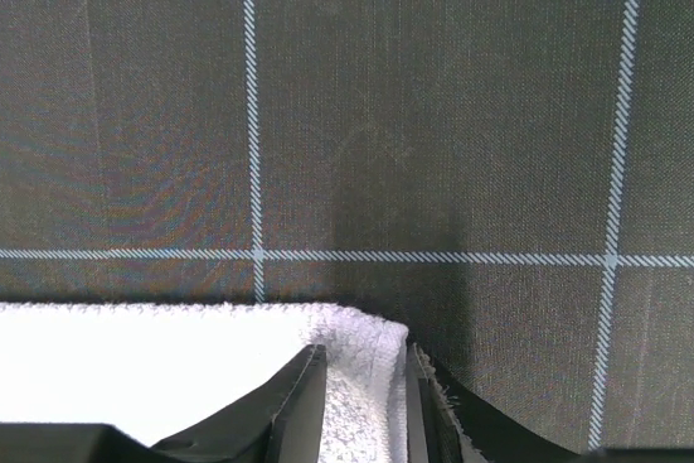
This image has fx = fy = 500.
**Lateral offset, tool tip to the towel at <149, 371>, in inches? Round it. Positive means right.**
-3

